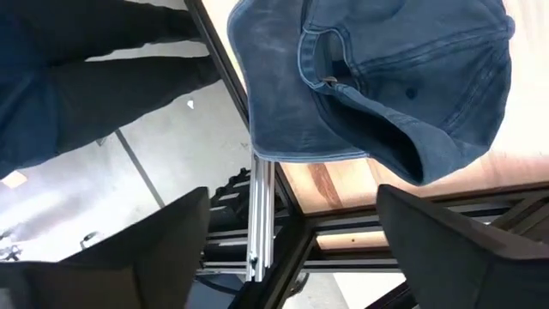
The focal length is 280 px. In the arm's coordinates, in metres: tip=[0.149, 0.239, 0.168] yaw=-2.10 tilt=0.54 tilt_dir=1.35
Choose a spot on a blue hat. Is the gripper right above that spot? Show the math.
Blue hat: at (378, 74)
Going straight down, the gripper lands at: (369, 108)
Error right in the image ≈ -0.004 m
Error up in the image ≈ 0.015 m
Image right, in the arm's axes = (cos(yaw), sin(yaw)) = (cos(-2.10), sin(-2.10)) = (-0.505, -0.863)
Image up, in the arm's axes = (-sin(yaw), cos(yaw)) = (0.863, -0.505)
Move = error right · image right + error up · image up = -0.004 · (-0.505, -0.863) + 0.015 · (0.863, -0.505) = (0.015, -0.004) m
New position = tip + move = (0.149, 0.239) + (0.015, -0.004) = (0.164, 0.235) m
Length of the move = √(0.015² + (-0.004)²) = 0.016 m
Lined up (within 0.02 m)? 0.016 < 0.02, so yes
